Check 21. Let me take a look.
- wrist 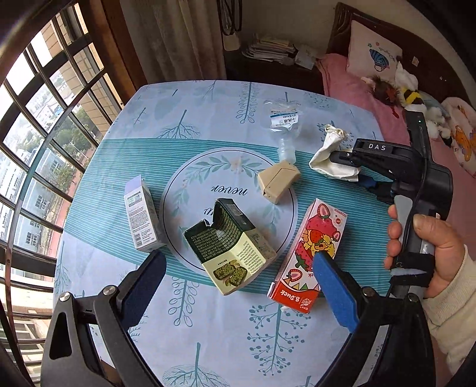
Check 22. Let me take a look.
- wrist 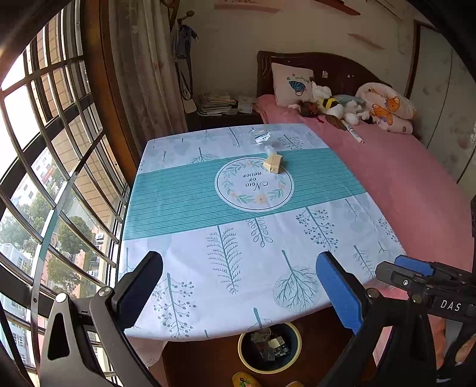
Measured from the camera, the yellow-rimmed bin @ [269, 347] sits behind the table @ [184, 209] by 17.1 centimetres.
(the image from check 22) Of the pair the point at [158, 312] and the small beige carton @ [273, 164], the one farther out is the small beige carton @ [273, 164].
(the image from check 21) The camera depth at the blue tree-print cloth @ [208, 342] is 18.8 centimetres.
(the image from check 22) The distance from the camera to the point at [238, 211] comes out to 40.5 centimetres.
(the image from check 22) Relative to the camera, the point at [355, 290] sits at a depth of 6.7 centimetres.
